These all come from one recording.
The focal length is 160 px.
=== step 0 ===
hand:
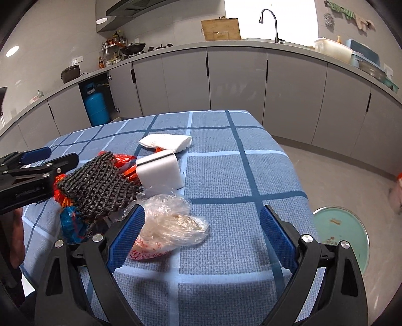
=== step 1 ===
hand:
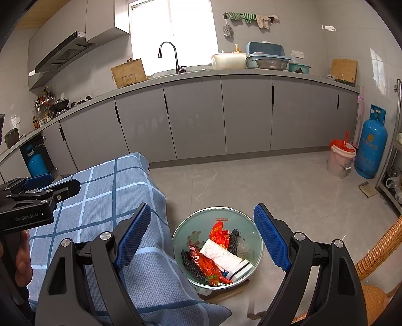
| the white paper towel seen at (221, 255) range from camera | 33 cm |
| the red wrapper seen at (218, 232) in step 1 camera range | 38 cm |
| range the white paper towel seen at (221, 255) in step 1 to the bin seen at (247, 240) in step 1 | 9 cm |
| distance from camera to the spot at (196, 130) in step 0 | 36 cm |
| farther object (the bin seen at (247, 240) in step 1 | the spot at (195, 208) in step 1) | The spot at (195, 208) in step 1 |
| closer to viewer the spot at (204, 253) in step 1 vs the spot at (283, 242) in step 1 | The spot at (283, 242) in step 1 |
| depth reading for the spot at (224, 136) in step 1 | 122 cm |
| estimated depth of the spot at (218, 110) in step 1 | 111 cm |
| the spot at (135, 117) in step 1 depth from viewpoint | 112 cm |
